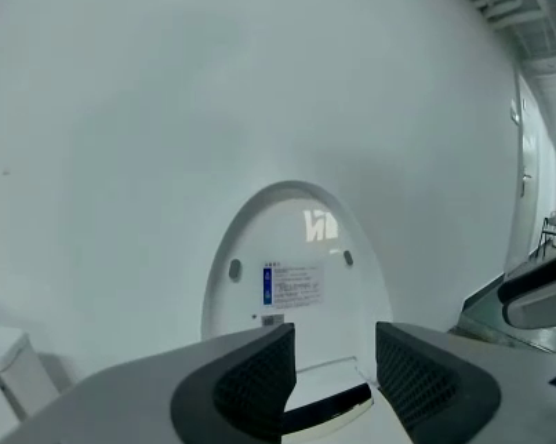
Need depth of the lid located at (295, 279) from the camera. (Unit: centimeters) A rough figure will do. 47 centimeters
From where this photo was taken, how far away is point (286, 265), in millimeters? 463 millimeters
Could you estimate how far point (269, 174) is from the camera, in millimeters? 498 millimeters
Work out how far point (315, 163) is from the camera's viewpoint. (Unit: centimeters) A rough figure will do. 52 centimeters
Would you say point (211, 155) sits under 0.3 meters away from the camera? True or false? false
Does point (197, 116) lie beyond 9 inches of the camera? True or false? true
